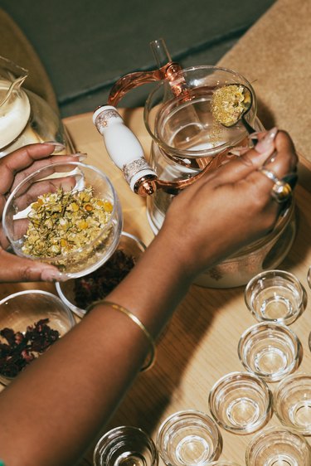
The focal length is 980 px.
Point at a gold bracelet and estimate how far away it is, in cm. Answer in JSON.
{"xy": [134, 321], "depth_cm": 72.5}
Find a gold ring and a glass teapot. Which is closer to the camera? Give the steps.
Gold ring: pixel (278, 186), depth ≈ 72.0 cm
Glass teapot: pixel (187, 151), depth ≈ 83.9 cm
Comparison: 72.0 < 83.9
Answer: gold ring
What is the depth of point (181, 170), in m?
0.87
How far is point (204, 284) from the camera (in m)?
0.89
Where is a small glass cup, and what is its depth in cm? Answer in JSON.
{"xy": [269, 351], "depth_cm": 86.9}
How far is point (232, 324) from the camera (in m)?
0.87
